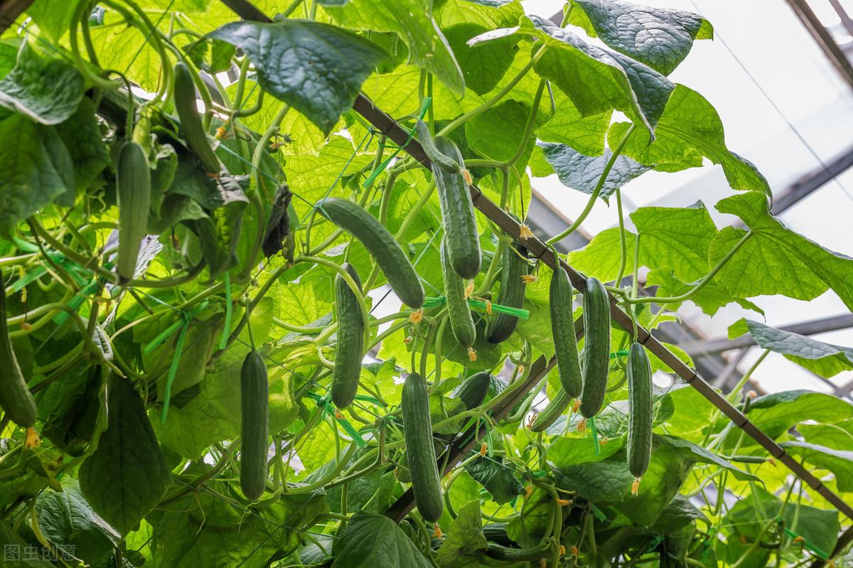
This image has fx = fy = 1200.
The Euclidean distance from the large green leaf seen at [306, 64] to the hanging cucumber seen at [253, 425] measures 0.4 m.
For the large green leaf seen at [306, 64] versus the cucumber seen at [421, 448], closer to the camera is the large green leaf.
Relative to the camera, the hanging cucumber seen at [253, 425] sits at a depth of 1.2 m.
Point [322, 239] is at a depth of 1.7 m.
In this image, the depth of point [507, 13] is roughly 1.5 m.
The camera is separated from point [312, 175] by 1.7 m.
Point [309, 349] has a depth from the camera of 1.5 m.
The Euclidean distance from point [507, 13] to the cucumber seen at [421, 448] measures 0.6 m.
